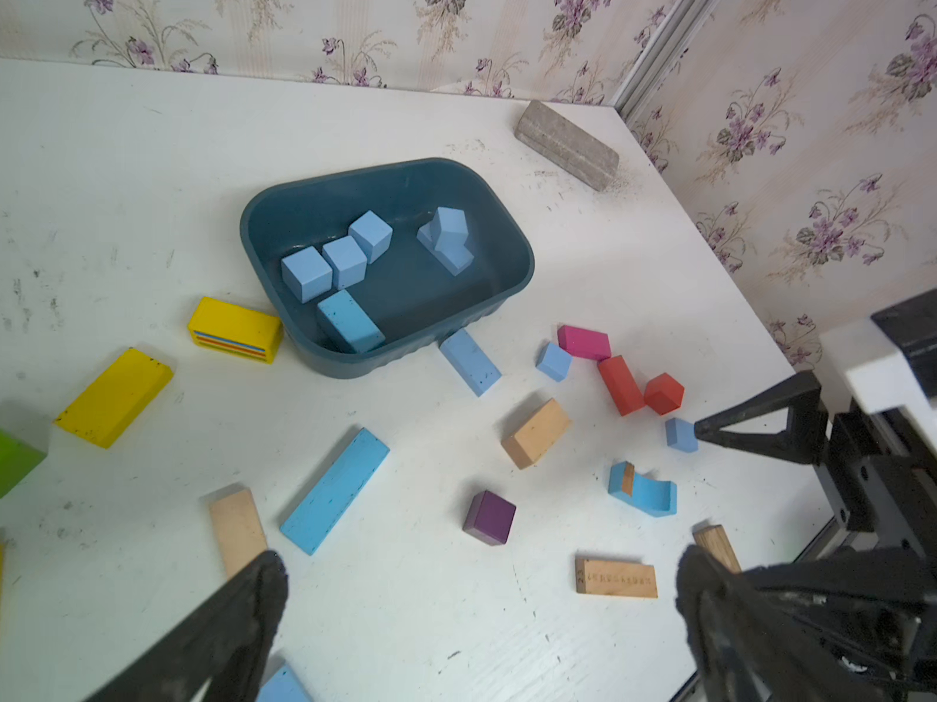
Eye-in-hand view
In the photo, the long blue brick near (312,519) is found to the left of the gripper.
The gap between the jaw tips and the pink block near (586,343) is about 374 millimetres.
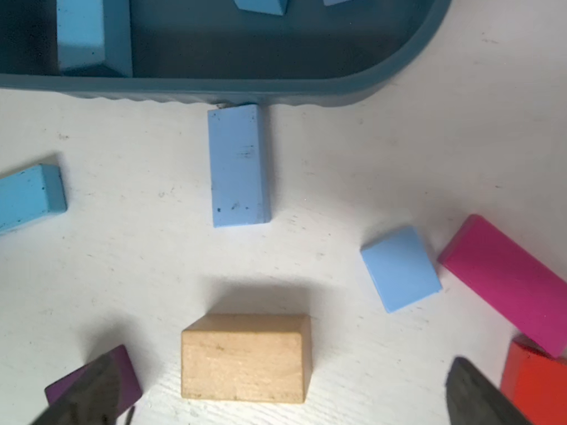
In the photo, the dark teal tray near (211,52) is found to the left of the gripper.
